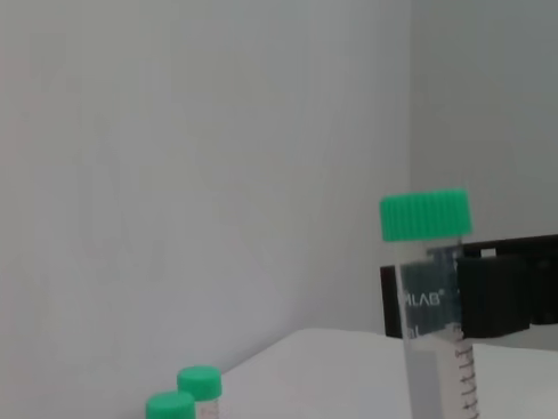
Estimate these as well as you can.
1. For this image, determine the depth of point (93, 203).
About 54.7 centimetres
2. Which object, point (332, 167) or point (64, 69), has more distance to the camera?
Point (332, 167)
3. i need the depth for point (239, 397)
About 65.3 centimetres
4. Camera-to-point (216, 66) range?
About 68.0 centimetres
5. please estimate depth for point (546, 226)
About 100.2 centimetres
